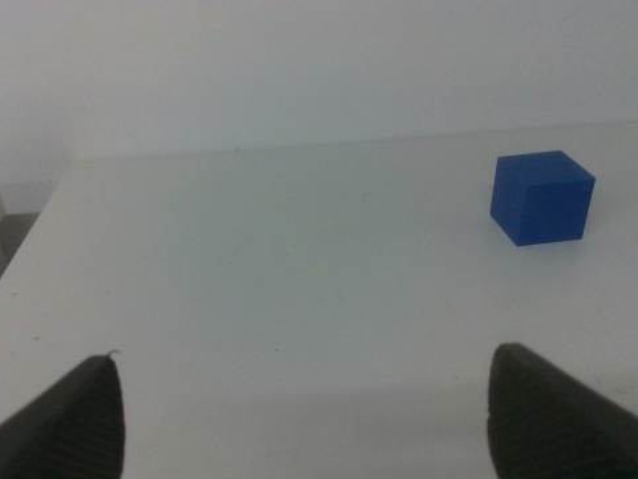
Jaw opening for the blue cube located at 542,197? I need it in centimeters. 6.9
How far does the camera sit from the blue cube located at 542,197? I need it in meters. 0.416
